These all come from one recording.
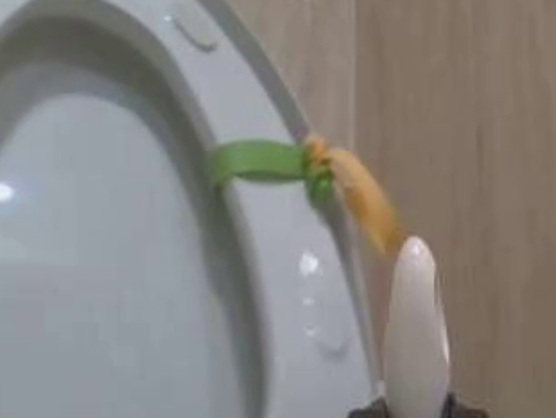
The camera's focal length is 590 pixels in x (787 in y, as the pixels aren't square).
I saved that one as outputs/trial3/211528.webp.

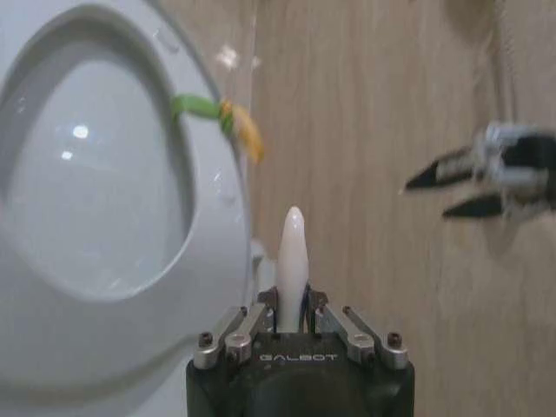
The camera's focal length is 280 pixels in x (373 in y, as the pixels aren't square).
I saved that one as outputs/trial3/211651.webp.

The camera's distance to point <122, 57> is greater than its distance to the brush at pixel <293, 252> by 0.255 meters.
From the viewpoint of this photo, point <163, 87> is 0.446 meters away.
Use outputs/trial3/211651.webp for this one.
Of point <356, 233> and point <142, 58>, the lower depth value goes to point <142, 58>.
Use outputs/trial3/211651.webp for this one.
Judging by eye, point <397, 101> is 0.646 meters from the camera.
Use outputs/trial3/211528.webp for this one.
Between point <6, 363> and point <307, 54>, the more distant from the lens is point <307, 54>.
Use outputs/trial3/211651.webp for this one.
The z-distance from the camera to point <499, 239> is 0.470 meters.
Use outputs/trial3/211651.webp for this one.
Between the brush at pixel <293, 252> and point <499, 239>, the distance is 0.466 meters.
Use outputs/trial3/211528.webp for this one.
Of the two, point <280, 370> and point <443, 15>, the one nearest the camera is point <280, 370>.
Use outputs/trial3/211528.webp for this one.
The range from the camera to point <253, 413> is 0.395 meters.
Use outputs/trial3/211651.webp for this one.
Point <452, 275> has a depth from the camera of 0.505 meters.
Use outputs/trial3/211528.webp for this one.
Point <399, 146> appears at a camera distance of 0.924 meters.
